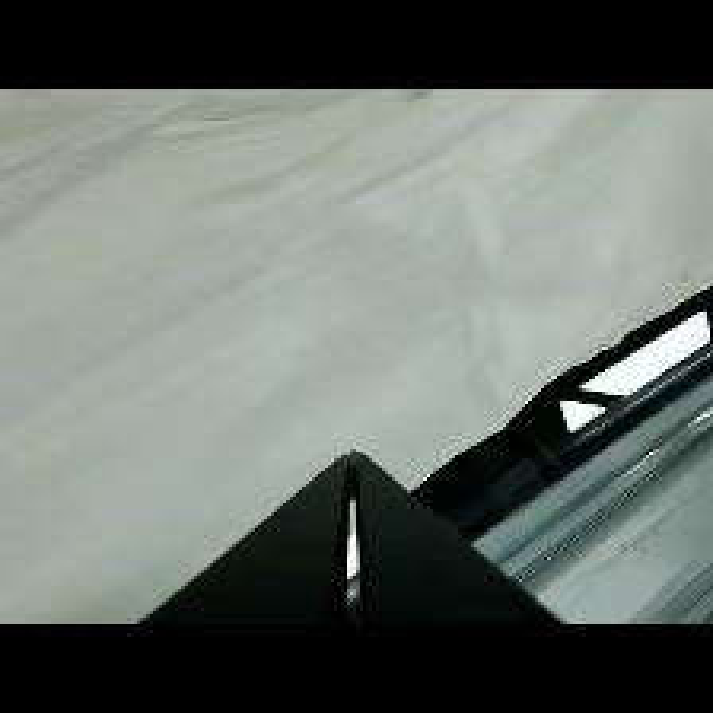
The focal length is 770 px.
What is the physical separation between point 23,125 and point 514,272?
0.778ft

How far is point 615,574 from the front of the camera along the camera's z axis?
1.467 feet

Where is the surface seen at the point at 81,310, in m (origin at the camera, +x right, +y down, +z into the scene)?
(-0.091, -0.021, 0.276)

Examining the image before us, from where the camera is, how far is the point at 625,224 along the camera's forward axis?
0.430m

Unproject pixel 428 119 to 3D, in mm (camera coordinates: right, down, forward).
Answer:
(44, -114, 350)

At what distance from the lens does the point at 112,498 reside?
0.944 feet

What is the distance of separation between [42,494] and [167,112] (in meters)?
0.148

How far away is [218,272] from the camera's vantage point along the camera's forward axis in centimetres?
30.2

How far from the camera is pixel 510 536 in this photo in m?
0.401

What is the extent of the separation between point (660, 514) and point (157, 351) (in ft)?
1.084

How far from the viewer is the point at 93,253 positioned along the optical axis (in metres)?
0.277

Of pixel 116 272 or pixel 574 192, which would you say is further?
pixel 574 192

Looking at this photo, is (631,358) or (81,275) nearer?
(81,275)

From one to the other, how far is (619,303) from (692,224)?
0.082 metres

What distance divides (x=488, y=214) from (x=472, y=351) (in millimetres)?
68

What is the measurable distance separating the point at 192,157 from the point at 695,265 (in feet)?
1.061

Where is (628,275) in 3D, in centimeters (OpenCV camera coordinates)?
(16.9, -5.3, 43.5)

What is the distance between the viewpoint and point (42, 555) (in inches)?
10.86

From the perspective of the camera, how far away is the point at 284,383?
0.323 metres

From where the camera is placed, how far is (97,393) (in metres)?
0.281

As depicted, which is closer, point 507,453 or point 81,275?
point 81,275
